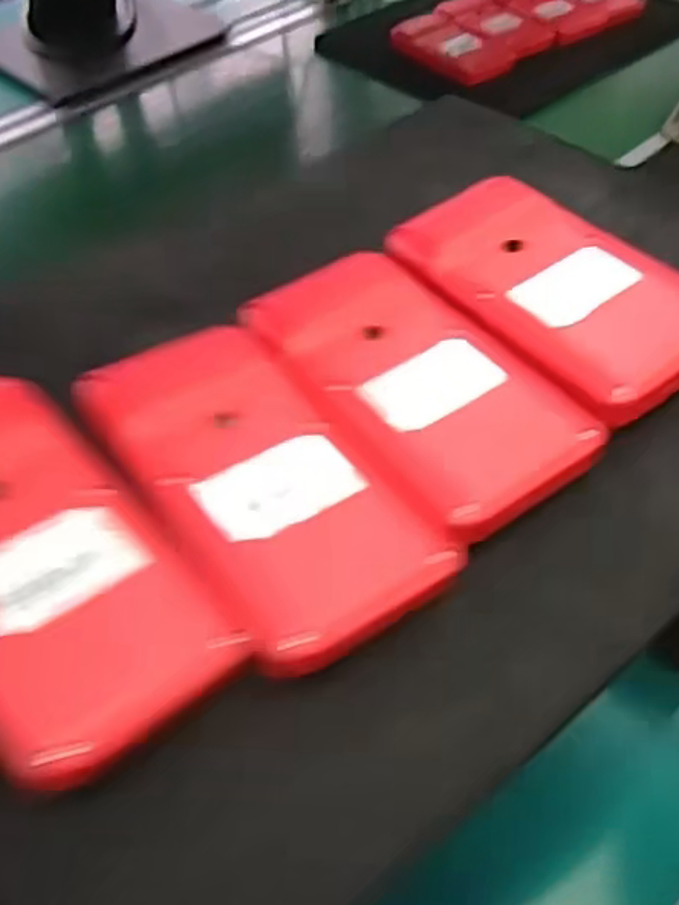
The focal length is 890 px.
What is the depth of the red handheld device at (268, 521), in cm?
27.2
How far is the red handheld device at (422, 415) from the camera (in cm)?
29.9
